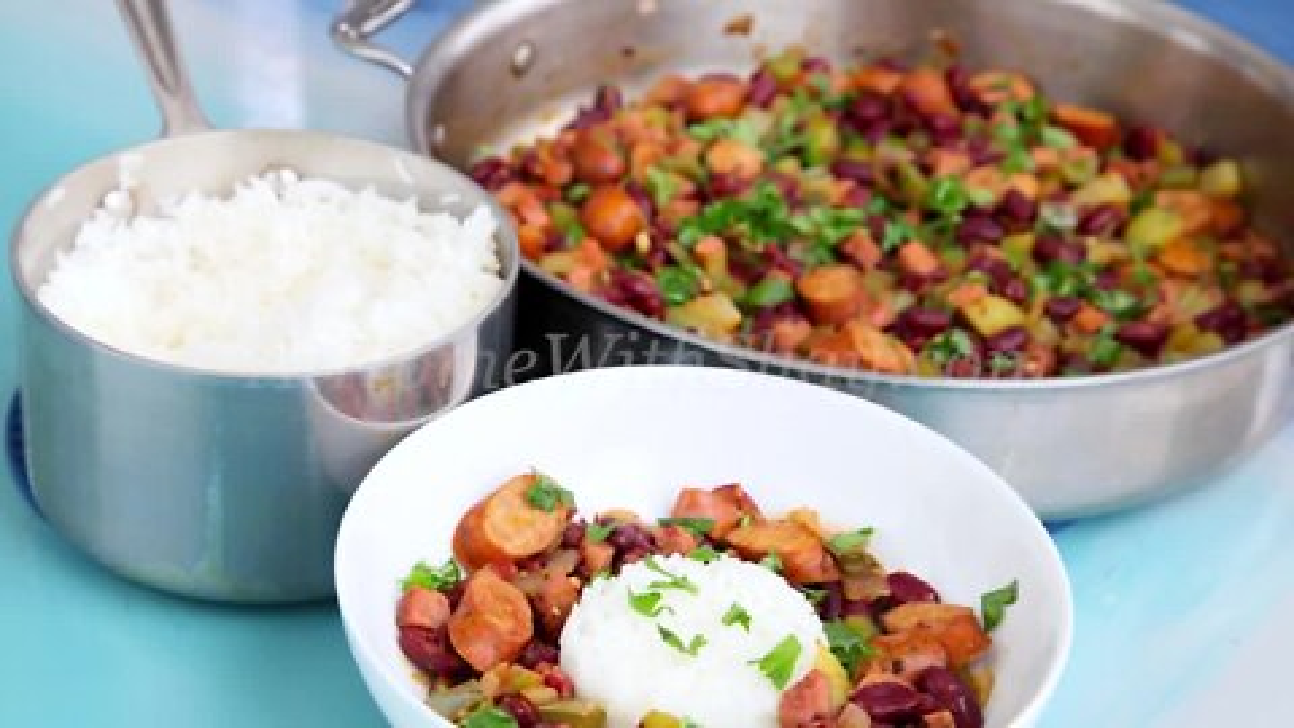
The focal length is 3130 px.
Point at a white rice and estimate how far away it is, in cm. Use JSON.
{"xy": [276, 276], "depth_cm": 99.7}
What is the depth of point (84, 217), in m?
1.002
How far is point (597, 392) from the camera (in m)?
0.970
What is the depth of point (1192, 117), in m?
1.252
